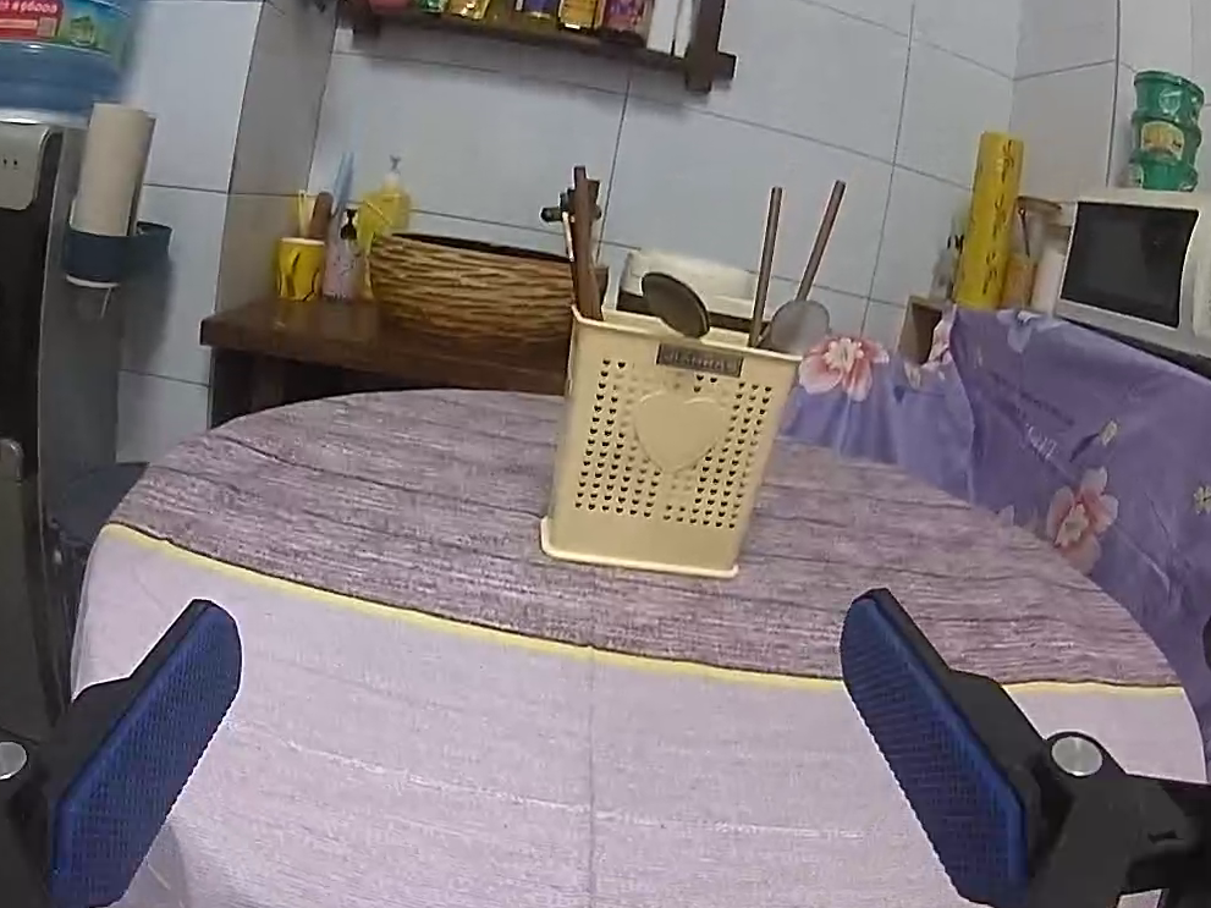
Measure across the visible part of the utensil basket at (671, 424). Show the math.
Actual span ≈ 13.1 cm
Edges: (561, 431), (767, 463)
Apparent span = √((767 - 561)² + (463 - 431)²) = 208 px
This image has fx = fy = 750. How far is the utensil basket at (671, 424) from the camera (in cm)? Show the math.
Distance from the camera = focal length × actual span / apparent span = 750 × 13.1 / 208 = 47.2 cm
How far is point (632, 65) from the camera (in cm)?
135.9
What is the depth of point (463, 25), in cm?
125.9
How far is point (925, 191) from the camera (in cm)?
142.5
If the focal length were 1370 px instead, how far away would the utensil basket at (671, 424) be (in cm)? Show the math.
Distance from the camera = focal length × actual span / apparent span = 1370 × 13.1 / 208 = 86.3 cm
